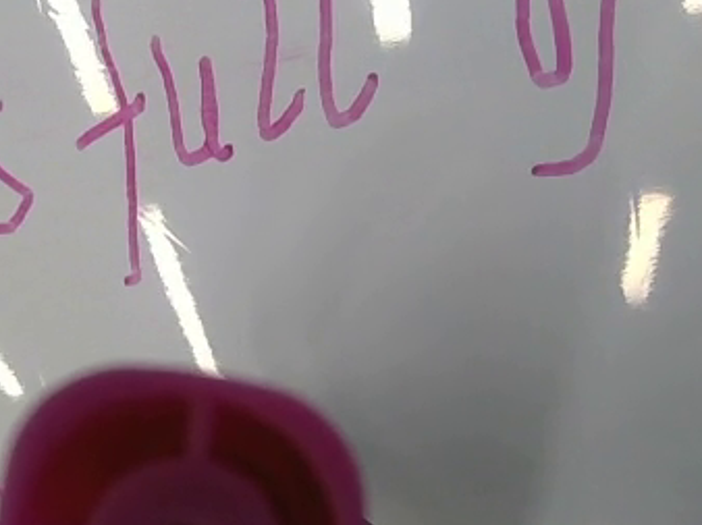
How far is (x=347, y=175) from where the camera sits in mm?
160

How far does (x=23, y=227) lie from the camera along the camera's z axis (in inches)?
7.08

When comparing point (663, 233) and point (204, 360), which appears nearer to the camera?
point (663, 233)

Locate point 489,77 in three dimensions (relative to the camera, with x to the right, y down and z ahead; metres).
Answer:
(0.024, -0.032, 0.150)

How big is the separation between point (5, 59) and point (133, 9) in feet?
0.109

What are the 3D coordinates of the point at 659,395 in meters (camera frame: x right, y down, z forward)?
(0.055, 0.024, 0.154)

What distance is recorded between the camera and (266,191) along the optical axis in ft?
0.539

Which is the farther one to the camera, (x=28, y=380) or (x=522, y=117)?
(x=28, y=380)

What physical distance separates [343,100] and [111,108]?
50mm

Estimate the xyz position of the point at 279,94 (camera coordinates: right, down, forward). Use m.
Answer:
(-0.014, -0.032, 0.160)

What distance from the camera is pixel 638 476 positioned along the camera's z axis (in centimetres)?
15.8

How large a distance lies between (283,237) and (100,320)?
0.161ft

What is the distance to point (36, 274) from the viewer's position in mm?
182

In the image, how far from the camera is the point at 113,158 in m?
0.171

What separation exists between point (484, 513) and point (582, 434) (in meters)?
0.026

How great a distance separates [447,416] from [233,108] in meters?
0.075

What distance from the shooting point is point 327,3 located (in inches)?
6.08

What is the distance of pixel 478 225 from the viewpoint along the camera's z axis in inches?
6.13

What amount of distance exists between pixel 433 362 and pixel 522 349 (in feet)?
0.056

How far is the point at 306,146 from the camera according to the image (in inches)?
6.32
